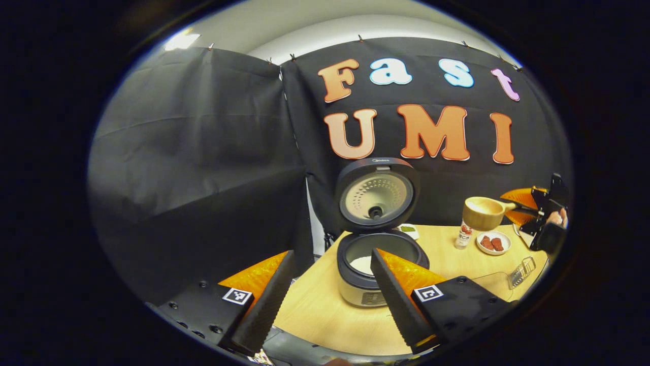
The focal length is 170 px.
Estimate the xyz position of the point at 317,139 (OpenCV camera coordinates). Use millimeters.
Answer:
(-60, -354, 1046)

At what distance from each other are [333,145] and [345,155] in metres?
0.109

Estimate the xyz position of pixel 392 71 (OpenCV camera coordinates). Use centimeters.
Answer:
(35.4, -69.5, 60.5)

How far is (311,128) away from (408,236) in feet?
3.069

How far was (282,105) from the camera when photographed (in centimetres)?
98.7

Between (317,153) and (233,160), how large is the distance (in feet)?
1.879

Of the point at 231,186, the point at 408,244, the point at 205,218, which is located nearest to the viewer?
the point at 408,244

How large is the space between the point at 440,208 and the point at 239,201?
3.280 ft

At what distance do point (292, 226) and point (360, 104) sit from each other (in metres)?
0.958

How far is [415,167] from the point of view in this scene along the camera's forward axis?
2.345ft

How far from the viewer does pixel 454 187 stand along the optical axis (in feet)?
2.050

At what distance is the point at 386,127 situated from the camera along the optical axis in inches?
29.14

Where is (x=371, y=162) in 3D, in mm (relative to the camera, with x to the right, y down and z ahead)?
(103, -61, 354)

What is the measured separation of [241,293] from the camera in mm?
63

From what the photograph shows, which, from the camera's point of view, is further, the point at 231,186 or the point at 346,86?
the point at 346,86

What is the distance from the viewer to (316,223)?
49.83 inches

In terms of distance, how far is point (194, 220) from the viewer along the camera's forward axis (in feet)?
1.525

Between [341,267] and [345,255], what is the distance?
1.66 inches

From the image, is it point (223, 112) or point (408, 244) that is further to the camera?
point (223, 112)

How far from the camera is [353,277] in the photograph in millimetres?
307

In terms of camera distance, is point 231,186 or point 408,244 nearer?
point 408,244

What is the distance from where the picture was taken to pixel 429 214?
0.732 metres

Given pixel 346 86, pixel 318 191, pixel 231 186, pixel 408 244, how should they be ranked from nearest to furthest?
pixel 408 244 < pixel 231 186 < pixel 346 86 < pixel 318 191
